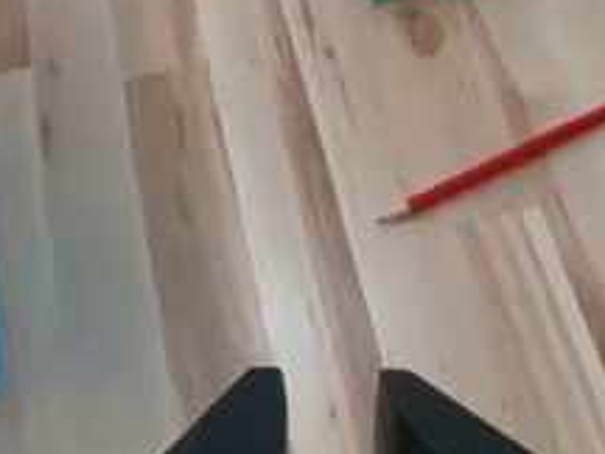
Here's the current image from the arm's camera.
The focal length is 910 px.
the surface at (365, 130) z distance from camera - 44 centimetres
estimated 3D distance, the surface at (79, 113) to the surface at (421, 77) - 17 centimetres
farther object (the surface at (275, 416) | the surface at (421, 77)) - The surface at (421, 77)
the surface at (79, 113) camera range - 45 centimetres
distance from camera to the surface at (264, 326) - 39 centimetres
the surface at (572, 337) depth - 39 centimetres
